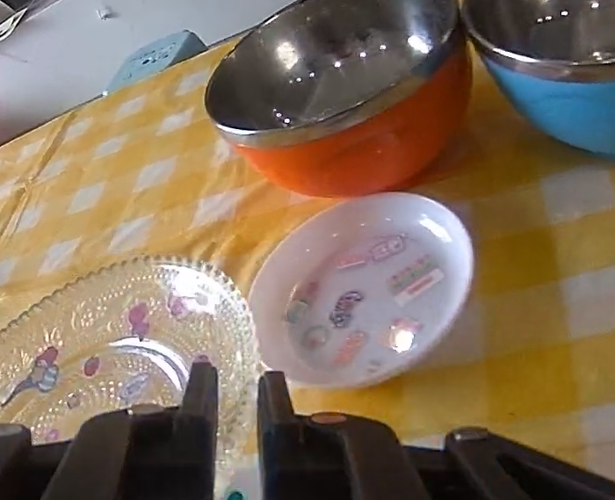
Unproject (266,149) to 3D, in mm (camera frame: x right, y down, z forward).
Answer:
(-15, -38, 250)

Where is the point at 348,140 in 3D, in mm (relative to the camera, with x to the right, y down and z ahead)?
(15, -40, 239)

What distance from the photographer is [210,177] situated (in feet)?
1.22

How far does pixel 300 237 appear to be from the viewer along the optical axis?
280 millimetres

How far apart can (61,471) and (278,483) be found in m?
0.03

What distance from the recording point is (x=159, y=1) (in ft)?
4.72

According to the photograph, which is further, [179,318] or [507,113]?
[507,113]

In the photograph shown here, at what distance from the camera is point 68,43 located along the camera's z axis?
1.53 m

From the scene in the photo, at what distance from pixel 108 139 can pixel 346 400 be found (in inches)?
12.71

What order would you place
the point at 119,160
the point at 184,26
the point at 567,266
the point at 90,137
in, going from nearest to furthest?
1. the point at 567,266
2. the point at 119,160
3. the point at 90,137
4. the point at 184,26

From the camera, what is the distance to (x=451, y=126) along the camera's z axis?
0.26 metres

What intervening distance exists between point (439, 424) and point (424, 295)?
5.3 centimetres

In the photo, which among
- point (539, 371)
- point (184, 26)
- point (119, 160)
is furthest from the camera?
point (184, 26)

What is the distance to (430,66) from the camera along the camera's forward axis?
23.2 cm

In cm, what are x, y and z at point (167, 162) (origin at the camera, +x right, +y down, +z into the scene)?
(-8.8, -5.5, 40.7)

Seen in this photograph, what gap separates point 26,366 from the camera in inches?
6.88

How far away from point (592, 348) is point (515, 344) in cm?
2.7

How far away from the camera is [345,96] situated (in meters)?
0.30

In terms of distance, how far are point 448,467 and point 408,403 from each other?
0.439ft

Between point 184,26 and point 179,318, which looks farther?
point 184,26

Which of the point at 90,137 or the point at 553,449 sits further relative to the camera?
the point at 90,137

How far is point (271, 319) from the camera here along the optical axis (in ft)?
0.86

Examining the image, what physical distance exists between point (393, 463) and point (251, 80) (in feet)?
0.82
